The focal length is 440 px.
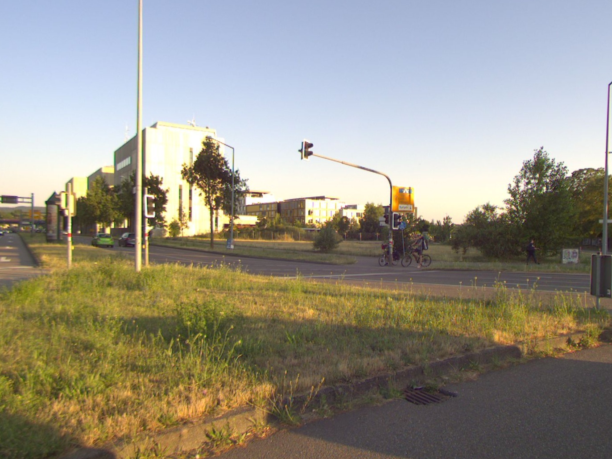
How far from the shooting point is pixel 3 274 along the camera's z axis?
1732cm

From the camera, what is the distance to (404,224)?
105 ft

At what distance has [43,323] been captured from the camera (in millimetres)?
6442

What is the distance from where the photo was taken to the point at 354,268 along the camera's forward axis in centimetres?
2228

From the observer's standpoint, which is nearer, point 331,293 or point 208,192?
point 331,293

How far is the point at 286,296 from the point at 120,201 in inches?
3065

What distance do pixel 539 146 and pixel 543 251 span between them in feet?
23.5

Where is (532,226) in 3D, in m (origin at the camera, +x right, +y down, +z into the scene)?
(15.95, -0.19, 30.11)

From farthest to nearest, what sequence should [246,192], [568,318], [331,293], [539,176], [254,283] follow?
[246,192], [539,176], [254,283], [331,293], [568,318]

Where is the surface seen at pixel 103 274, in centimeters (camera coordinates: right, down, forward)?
(-569, 124, 1293)

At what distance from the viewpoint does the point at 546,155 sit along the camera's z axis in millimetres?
30166

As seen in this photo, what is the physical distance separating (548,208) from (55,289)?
29977 millimetres

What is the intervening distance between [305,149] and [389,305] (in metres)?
14.8

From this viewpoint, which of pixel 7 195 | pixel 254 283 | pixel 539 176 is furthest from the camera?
pixel 7 195

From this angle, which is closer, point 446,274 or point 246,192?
point 446,274

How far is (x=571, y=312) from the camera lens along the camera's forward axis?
7009 millimetres

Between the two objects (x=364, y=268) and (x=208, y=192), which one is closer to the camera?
(x=364, y=268)

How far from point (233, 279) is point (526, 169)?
1014 inches

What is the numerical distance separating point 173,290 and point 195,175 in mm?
36299

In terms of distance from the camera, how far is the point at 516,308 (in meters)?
6.74

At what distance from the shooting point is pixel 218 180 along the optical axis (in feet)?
149

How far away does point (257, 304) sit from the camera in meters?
8.38

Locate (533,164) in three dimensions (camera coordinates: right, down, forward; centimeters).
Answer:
(1588, -438, 2998)
